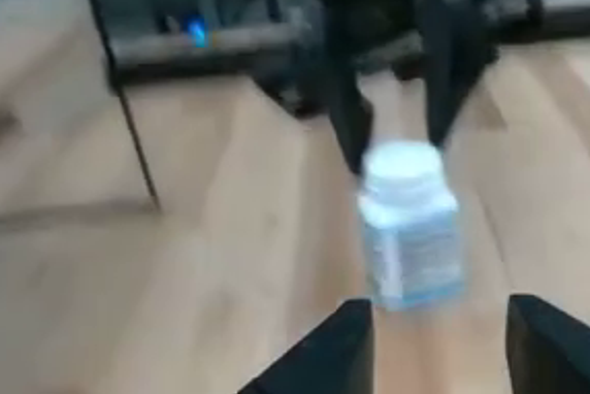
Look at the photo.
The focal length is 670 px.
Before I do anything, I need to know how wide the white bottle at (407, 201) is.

5 cm

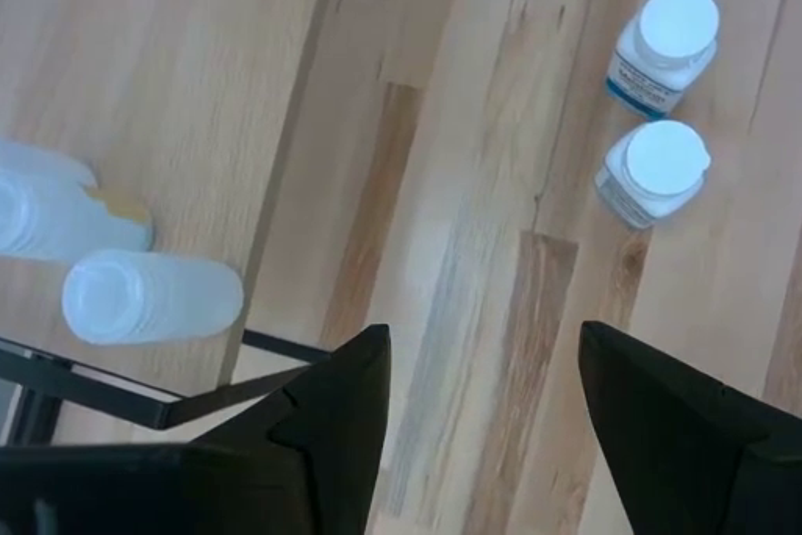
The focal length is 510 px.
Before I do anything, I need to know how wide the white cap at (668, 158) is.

4 cm

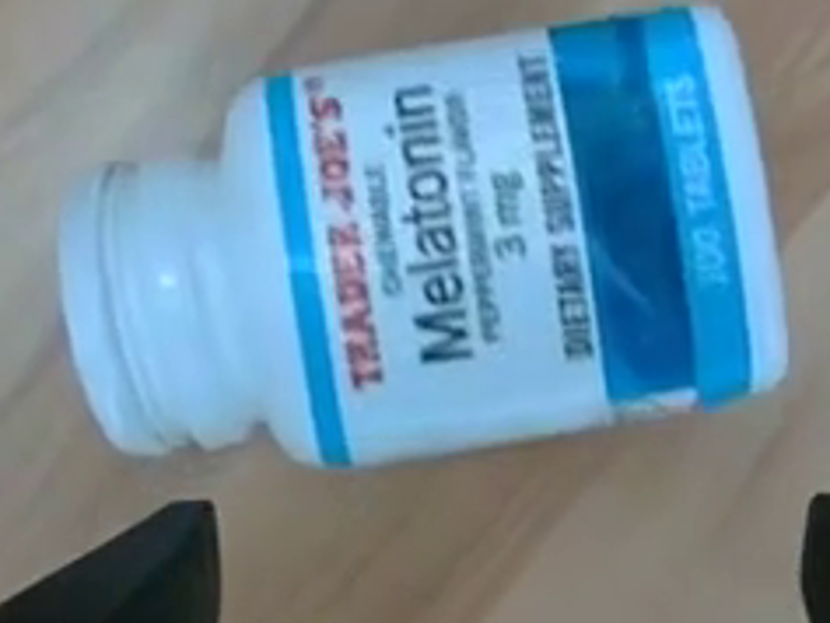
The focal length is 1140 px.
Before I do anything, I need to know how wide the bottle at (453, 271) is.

5 cm

